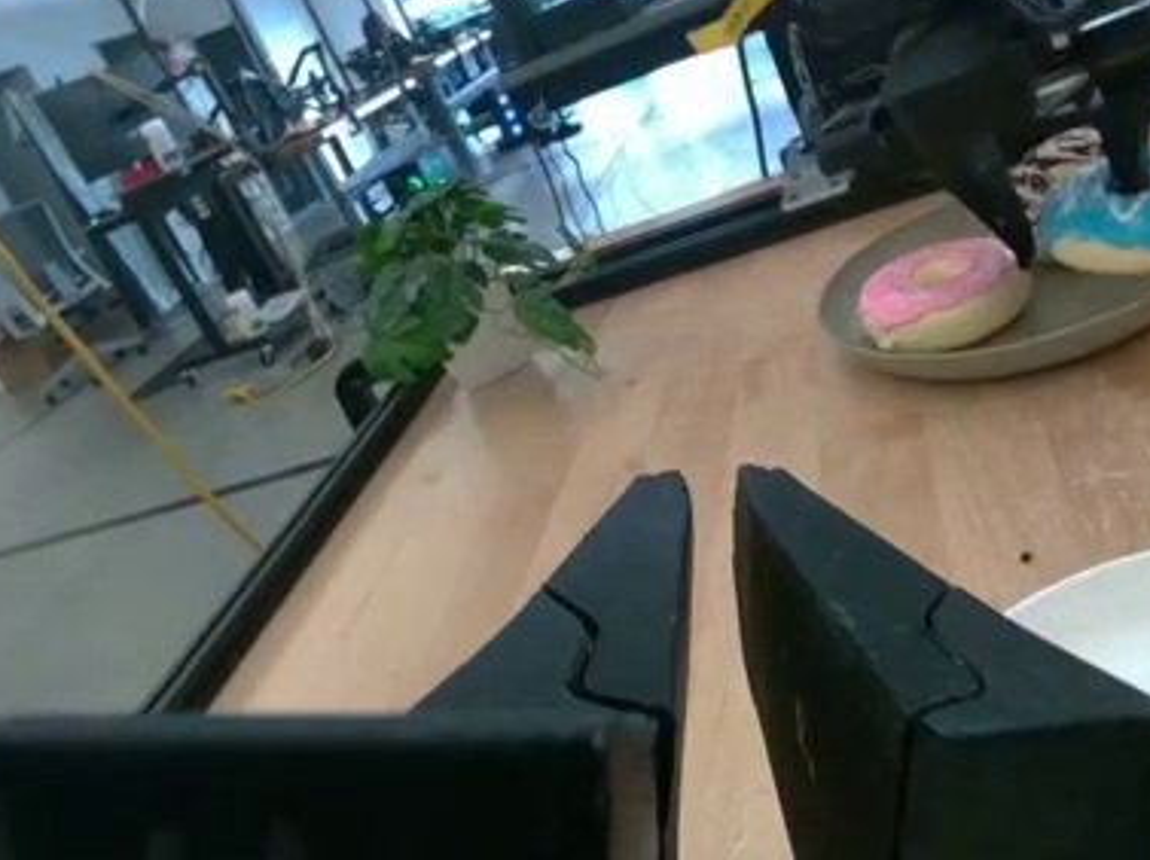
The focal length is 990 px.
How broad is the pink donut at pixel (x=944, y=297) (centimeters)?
7.5 centimeters or so.
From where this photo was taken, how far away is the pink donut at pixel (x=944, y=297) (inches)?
It's 18.3 inches away.
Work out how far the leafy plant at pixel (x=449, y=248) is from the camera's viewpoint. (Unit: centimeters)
Approximately 66.3 centimeters.
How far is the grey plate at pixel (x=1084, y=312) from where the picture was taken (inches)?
It's 17.5 inches away.
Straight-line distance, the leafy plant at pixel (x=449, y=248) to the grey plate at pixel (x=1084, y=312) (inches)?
Straight line: 15.4 inches.
